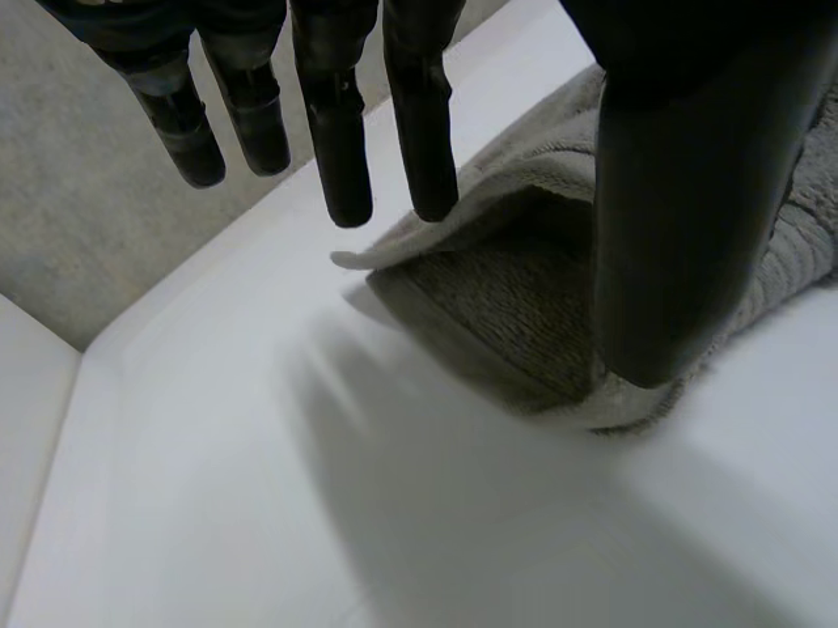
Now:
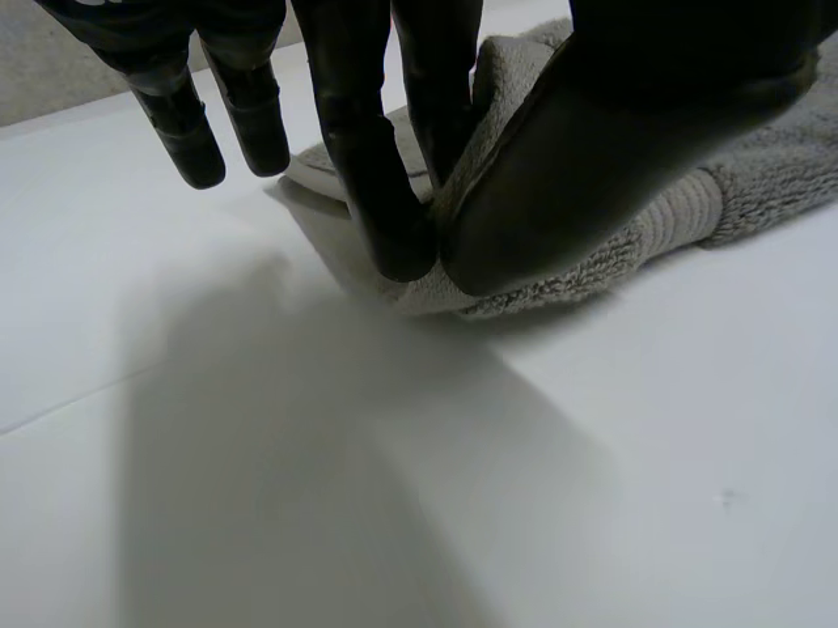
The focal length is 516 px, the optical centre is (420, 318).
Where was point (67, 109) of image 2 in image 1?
[201, 248]
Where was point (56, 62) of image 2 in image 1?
[183, 212]
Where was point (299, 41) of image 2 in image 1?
[373, 108]
